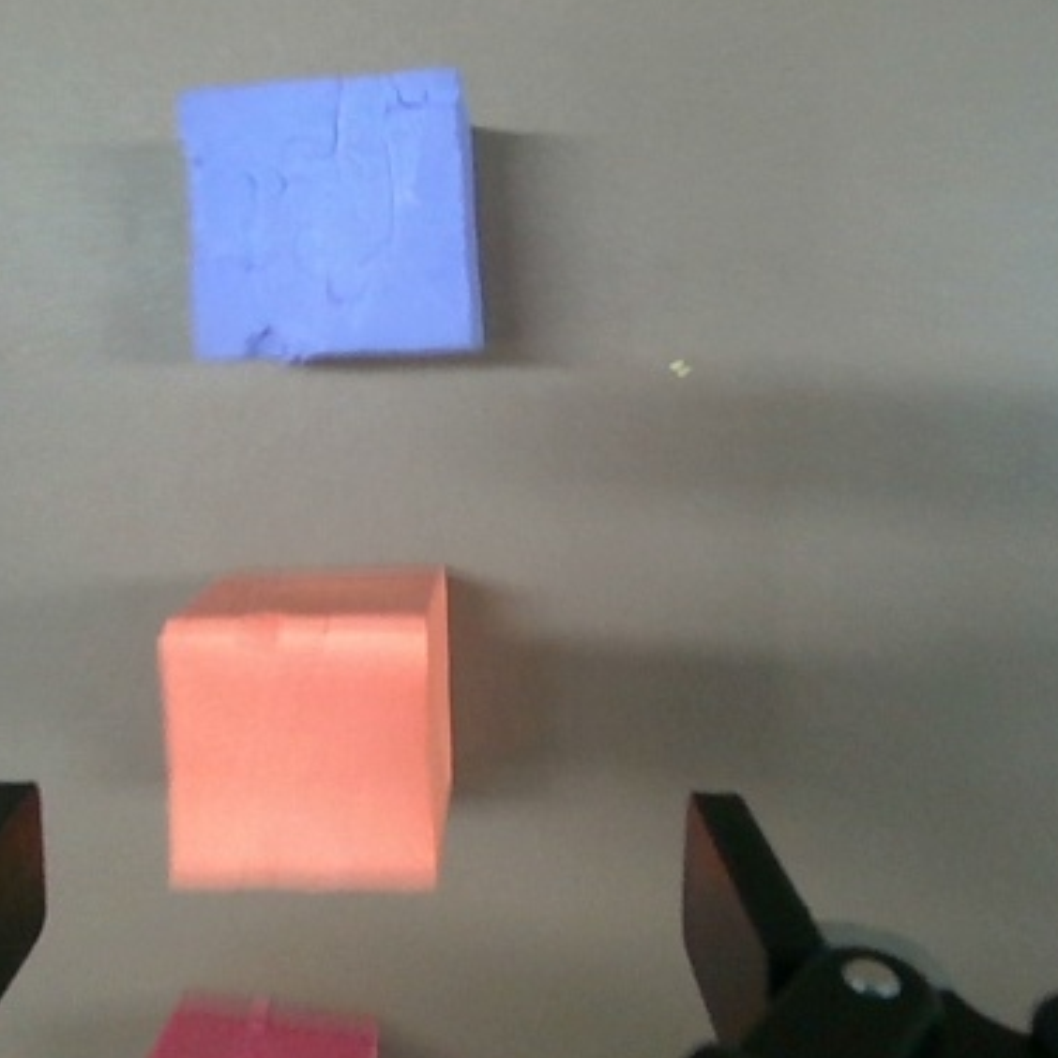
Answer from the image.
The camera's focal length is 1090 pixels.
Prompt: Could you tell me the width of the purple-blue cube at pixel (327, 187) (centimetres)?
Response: 6.1 centimetres

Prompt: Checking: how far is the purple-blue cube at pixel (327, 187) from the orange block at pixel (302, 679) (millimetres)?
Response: 108 millimetres

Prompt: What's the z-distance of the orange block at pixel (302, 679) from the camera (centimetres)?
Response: 24.4 centimetres

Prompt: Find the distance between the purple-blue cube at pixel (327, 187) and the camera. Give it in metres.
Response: 0.233 metres

